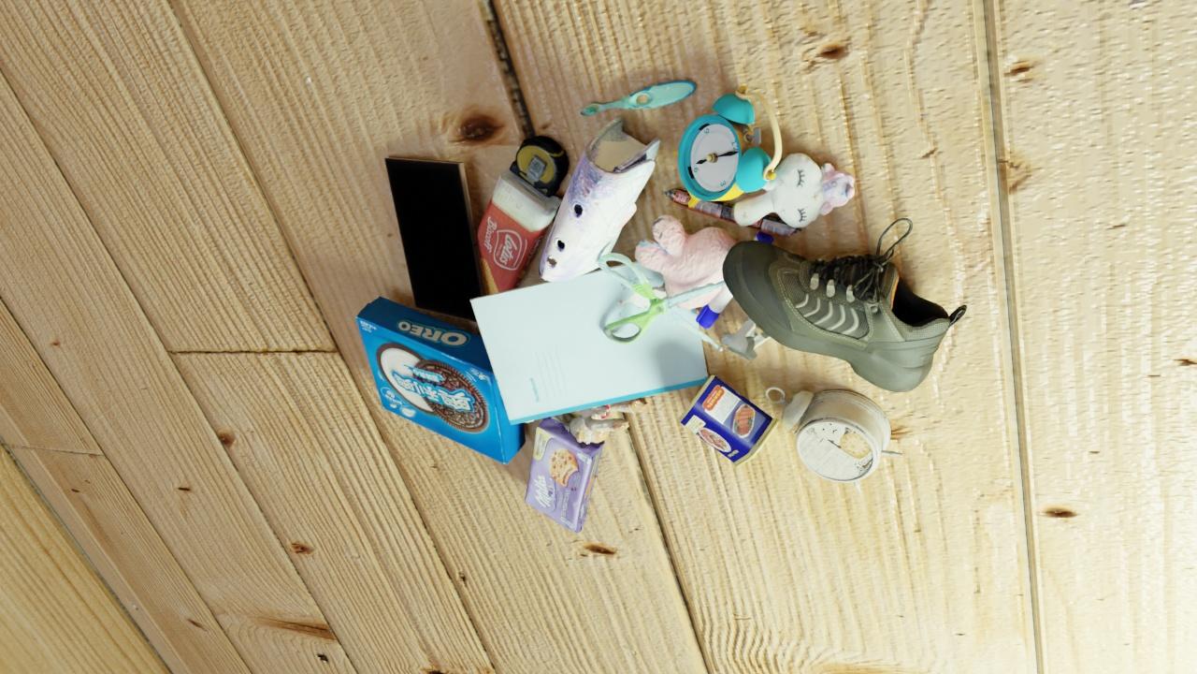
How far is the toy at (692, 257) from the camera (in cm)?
94.0
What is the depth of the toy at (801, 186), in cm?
85.4
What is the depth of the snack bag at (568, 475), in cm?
123.5
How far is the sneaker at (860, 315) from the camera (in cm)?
84.1
